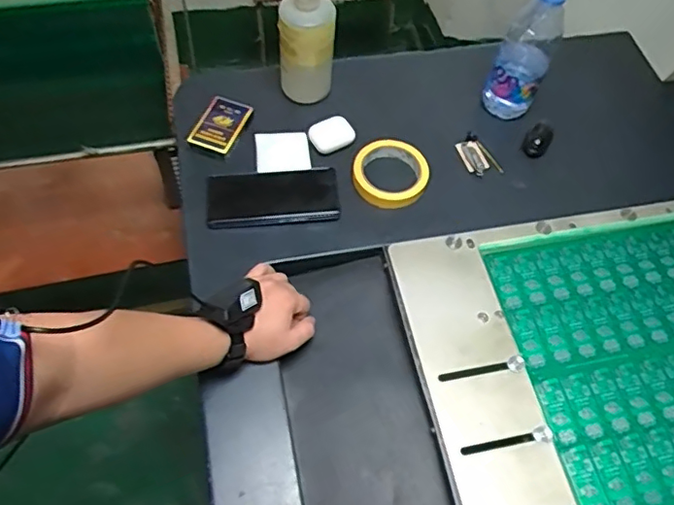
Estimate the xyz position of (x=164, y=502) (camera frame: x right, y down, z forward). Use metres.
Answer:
(-0.404, 0.586, 1.346)

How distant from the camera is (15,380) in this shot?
0.338m

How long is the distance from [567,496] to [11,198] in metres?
1.049

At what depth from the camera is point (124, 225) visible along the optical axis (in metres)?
1.139

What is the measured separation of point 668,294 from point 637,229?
0.306ft

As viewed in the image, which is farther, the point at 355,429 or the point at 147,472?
the point at 147,472

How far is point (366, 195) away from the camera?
29.50 inches

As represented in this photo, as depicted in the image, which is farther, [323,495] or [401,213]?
[401,213]

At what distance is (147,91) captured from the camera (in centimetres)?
106.0

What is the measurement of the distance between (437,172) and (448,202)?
44 mm

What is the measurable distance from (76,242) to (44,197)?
109mm

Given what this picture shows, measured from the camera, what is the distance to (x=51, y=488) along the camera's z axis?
130.7 cm

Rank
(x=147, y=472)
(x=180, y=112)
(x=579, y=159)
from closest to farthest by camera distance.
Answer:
(x=579, y=159) → (x=180, y=112) → (x=147, y=472)

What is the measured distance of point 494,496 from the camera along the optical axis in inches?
22.32

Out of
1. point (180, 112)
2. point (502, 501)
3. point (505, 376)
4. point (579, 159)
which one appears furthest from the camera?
point (180, 112)

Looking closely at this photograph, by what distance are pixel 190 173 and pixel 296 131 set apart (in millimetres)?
156

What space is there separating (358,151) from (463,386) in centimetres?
33.7

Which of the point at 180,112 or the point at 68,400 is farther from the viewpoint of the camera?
the point at 180,112

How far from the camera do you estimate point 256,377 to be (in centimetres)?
62.3

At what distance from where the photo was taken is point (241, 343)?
590 millimetres

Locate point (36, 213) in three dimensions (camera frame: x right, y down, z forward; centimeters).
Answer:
(-58.0, -7.6, 110.8)

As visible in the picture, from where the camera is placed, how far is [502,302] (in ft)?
2.205

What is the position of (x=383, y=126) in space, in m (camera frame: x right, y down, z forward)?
(0.063, -0.172, 0.787)
